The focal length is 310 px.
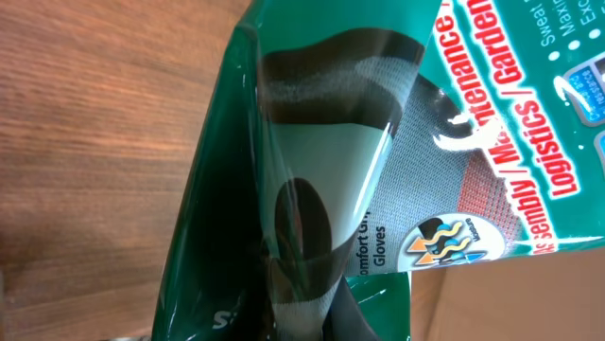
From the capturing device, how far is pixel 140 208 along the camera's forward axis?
0.19 metres

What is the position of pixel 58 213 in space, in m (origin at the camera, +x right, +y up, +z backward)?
(-0.131, -0.023, -0.162)

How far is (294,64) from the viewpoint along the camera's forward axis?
0.216ft

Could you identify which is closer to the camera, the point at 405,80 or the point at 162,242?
the point at 405,80

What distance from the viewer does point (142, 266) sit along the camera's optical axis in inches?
7.83

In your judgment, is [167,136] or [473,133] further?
[167,136]

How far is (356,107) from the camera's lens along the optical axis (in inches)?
2.51

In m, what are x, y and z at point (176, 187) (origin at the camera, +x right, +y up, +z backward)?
(-0.085, -0.010, -0.204)

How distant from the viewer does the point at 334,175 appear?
0.07 metres

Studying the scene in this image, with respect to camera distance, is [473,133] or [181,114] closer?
[473,133]

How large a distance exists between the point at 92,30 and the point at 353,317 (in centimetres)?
18.3

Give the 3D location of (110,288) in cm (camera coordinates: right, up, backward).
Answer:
(-12.0, -7.2, -18.8)

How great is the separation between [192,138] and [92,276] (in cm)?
10.1

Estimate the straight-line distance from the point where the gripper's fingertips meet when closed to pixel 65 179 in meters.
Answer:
0.14

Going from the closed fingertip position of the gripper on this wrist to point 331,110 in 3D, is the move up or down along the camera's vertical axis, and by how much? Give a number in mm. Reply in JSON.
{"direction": "up", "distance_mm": 47}

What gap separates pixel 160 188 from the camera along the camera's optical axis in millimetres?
197

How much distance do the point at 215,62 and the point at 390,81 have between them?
171 mm

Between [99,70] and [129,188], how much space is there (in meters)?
0.07

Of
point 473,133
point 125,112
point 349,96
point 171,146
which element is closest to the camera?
point 349,96

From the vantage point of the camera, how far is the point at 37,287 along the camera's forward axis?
6.40 inches

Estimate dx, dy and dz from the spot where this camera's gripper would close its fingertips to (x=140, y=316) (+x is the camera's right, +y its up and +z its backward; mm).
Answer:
(-109, -64, -109)

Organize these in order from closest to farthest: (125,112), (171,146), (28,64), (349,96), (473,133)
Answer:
(349,96)
(473,133)
(28,64)
(125,112)
(171,146)

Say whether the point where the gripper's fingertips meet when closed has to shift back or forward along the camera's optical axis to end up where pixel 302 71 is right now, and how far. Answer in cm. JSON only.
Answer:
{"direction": "back", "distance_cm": 3.0}

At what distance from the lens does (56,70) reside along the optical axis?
0.15 m

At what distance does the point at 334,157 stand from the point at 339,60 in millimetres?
20

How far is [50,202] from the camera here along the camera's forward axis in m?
0.16

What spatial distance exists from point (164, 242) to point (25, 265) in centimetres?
7.0
